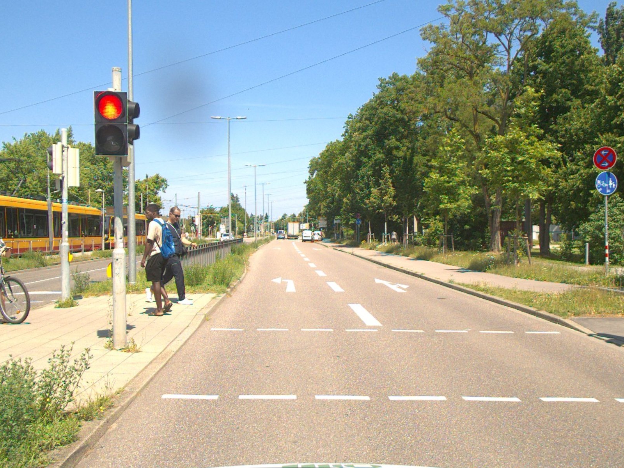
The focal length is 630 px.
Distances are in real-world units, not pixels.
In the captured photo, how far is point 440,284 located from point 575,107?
22744 millimetres

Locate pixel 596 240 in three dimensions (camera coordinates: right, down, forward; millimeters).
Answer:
(12112, 268, 27112)

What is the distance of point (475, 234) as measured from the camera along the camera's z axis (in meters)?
42.7

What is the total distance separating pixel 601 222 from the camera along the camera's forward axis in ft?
87.6

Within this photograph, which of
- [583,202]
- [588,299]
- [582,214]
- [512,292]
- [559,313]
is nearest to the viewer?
[559,313]

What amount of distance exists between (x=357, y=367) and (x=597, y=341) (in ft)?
13.2

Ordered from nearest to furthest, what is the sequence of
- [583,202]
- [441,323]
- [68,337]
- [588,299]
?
[68,337]
[441,323]
[588,299]
[583,202]

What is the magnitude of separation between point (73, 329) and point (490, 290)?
10173 millimetres

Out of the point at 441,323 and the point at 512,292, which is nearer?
the point at 441,323

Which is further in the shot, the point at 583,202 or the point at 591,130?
the point at 591,130

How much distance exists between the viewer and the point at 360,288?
17.0 metres

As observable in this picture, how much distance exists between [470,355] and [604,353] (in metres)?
1.80

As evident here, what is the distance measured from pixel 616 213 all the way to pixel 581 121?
29.4 ft

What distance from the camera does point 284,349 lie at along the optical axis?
8.16m

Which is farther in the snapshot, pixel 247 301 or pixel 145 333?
pixel 247 301

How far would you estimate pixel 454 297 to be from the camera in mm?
15026

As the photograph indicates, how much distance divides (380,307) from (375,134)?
5015cm

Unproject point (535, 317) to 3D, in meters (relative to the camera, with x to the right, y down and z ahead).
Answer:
(4.04, 1.44, 11.51)

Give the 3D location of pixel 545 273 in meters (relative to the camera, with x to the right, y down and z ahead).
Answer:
(7.05, 1.15, 19.17)

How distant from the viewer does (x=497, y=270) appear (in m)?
21.8

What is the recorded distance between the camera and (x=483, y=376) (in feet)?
21.9

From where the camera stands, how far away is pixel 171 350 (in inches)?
307

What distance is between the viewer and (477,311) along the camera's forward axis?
1232 cm
